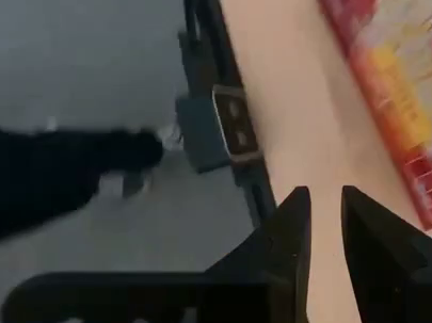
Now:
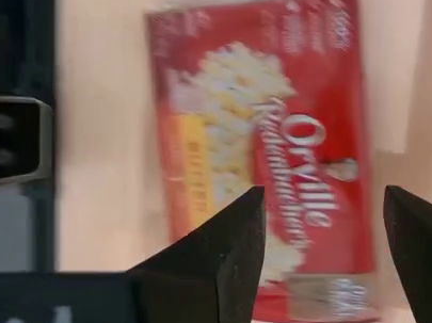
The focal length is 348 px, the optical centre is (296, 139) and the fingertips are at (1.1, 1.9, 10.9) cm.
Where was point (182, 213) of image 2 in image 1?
[401, 130]
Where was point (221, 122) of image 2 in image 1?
[406, 42]
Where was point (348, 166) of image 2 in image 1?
out of view
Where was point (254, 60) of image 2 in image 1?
out of view
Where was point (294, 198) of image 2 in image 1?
out of view
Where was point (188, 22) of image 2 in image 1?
out of view
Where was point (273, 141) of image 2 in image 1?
out of view
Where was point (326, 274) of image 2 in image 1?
out of view
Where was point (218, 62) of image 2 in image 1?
out of view
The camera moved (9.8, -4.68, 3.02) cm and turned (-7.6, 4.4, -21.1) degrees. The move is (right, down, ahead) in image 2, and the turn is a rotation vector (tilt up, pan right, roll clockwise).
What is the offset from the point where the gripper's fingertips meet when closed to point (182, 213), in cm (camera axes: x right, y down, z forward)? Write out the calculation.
Match in image 1: (401, 130)
Lens distortion: small
Without the rotation = (401, 130) rotated by (7.6, -4.4, 21.1) degrees = (378, 118)
Parallax in x = 378 - 182 = 196 px
Pixels from centre = 378 - 296 = 82 px
Depth = (focal length * move right - pixels from centre * move ahead) / parallax = (348 * 9.8 - 82 * 3.02) / 196 = (3410.4 - 247.64) / 196 = 3162.76 / 196 = 16.1 cm
Right of the camera = (x - centre x) * depth / focal length = (182 - 296) * 16.1 / 348 = -5.3 cm
Down from the camera = (y - centre y) * depth / focal length = (213 - 139) * 16.1 / 348 = 3.4 cm
From the fingertips = (right, down, depth) - fingertips = (-5.3, 3.4, 16.1) - (1.1, 1.9, 10.9) = (-6.4, 1.5, 5.2) cm
Between the fingers? no
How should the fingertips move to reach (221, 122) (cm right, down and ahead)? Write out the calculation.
Match in image 1: (406, 42)
Lens distortion: small
Without the rotation = (406, 42) rotated by (7.6, -4.4, 21.1) degrees = (417, 37)
Parallax in x = 417 - 221 = 196 px
Pixels from centre = 417 - 296 = 121 px
Depth = (focal length * move right - pixels from centre * move ahead) / parallax = (348 * 9.8 - 121 * 3.02) / 196 = (3410.4 - 365.42) / 196 = 3044.98 / 196 = 15.5 cm
Right of the camera = (x - centre x) * depth / focal length = (221 - 296) * 15.5 / 348 = -3.3 cm
Down from the camera = (y - centre y) * depth / focal length = (122 - 139) * 15.5 / 348 = -0.8 cm
From the fingertips = (right, down, depth) - fingertips = (-3.3, -0.8, 15.5) - (1.1, 1.9, 10.9) = (-4.4, -2.7, 4.6) cm
Between the fingers? no
